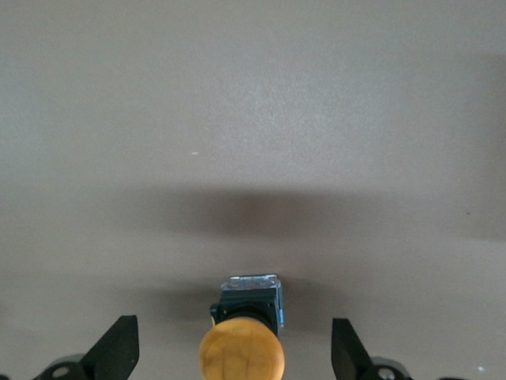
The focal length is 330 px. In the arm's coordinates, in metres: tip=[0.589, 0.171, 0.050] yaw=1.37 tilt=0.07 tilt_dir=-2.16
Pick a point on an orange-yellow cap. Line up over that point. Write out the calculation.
Orange-yellow cap: pixel (241, 359)
Going straight down, the gripper lands at: (238, 326)
Gap right in the image ≈ 0.004 m
Gap up in the image ≈ -0.004 m
Image right, in the arm's axes = (cos(yaw), sin(yaw)) = (cos(1.37), sin(1.37)) = (0.199, 0.980)
Image up, in the arm's axes = (-sin(yaw), cos(yaw)) = (-0.980, 0.199)
Move = gap right * image right + gap up * image up = 0.004 * (0.199, 0.980) + (-0.004) * (-0.980, 0.199) = (0.005, 0.003) m
New position = tip + move = (0.589, 0.171) + (0.005, 0.003) = (0.594, 0.174) m
Distance to move = sqrt(0.005^2 + 0.003^2) = 0.006 m
Lined up already (within 0.02 m)? 0.006 < 0.02, so yes
